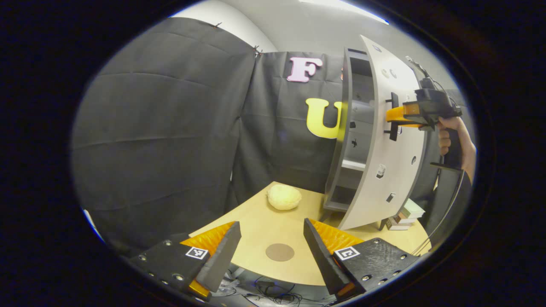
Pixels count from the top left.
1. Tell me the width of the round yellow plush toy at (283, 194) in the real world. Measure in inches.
7.2
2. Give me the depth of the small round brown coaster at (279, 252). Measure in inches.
15.1
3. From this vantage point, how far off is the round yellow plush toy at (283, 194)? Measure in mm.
689
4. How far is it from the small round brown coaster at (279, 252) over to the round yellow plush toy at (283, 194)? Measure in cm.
35.1
